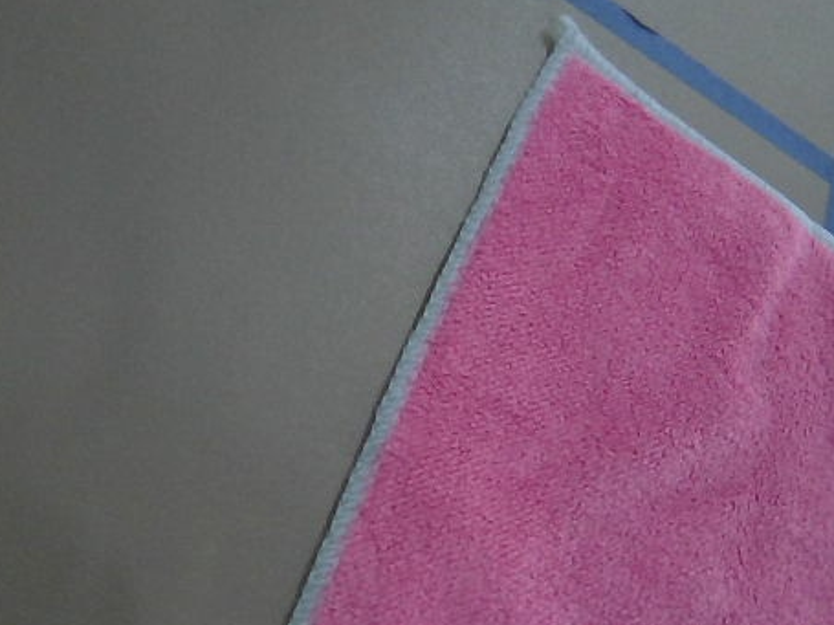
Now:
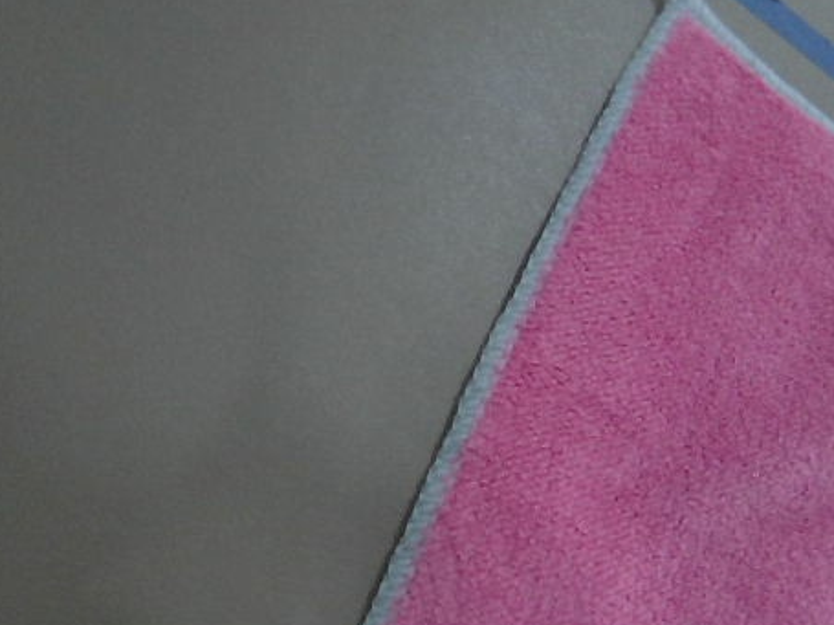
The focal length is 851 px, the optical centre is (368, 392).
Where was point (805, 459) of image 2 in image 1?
[690, 445]
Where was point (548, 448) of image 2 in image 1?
[458, 447]
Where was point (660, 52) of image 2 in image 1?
[551, 90]
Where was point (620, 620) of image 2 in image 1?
[524, 595]
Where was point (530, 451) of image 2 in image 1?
[440, 451]
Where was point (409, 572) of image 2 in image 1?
[334, 562]
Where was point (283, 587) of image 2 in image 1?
[223, 580]
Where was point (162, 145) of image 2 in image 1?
[101, 199]
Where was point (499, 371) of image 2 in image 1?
[412, 381]
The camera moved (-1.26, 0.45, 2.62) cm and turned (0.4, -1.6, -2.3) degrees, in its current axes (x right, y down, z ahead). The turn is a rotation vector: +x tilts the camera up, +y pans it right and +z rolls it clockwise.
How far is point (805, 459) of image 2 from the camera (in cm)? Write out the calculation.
Same point in image 1: (690, 445)
Lens distortion: small
Corrected for the turn = (690, 445) rotated by (-0.4, 1.6, 2.3) degrees = (715, 465)
Disparity in x = 715 − 805 = -90 px
Pixels from centre = 715 − 368 = 347 px
Depth = (focal length × move right − pixels from centre × move ahead) / disparity = (851 × (-1.26) − 347 × 2.62) / (-90) = (-1072.26 − 909.14) / (-90) = -1981.4 / (-90) = 22.0 cm
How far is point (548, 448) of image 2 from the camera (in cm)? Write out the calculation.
Same point in image 1: (458, 447)
Lens distortion: small
Corrected for the turn = (458, 447) rotated by (-0.4, 1.6, 2.3) degrees = (480, 457)
Disparity in x = 480 − 548 = -68 px
Pixels from centre = 480 − 368 = 112 px
Depth = (focal length × move right − pixels from centre × move ahead) / disparity = (851 × (-1.26) − 112 × 2.62) / (-68) = (-1072.26 − 293.44) / (-68) = -1365.7 / (-68) = 20.1 cm
